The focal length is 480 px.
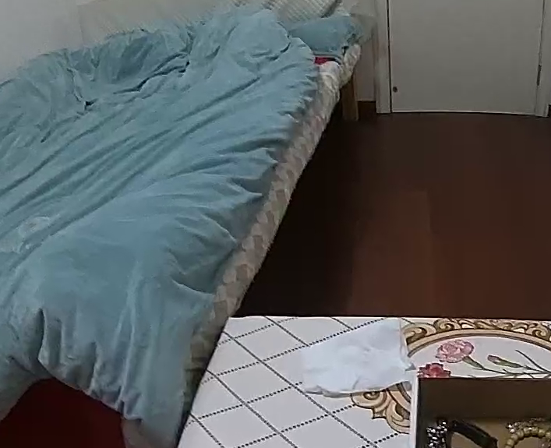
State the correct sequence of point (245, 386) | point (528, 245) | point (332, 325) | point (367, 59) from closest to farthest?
1. point (245, 386)
2. point (332, 325)
3. point (528, 245)
4. point (367, 59)

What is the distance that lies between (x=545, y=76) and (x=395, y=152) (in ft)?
3.164

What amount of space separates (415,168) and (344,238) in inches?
22.28

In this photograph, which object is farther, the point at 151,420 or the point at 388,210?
the point at 388,210

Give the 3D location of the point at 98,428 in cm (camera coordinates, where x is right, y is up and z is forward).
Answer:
(-24.9, -25.0, 56.5)

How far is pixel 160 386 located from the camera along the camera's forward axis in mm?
512

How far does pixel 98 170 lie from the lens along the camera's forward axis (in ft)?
3.209

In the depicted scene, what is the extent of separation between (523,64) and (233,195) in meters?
2.030

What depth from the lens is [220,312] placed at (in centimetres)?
71.1

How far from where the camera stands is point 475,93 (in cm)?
230.2

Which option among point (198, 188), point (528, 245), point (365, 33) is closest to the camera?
point (198, 188)

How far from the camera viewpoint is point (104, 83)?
72.96 inches

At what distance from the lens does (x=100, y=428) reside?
56.3cm

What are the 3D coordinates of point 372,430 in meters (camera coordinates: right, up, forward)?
(0.098, -0.218, 0.466)

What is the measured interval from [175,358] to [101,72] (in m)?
1.700

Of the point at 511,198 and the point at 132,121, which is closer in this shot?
the point at 132,121

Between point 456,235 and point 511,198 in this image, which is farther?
point 511,198

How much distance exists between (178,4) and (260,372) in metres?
2.195

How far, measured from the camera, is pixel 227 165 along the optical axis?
32.94 inches

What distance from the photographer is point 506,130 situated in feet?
7.050

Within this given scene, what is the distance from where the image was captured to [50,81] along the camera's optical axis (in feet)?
5.908

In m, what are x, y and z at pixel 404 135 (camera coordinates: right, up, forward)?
(0.598, 0.439, 2.222)

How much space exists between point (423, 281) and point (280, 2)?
1.527m
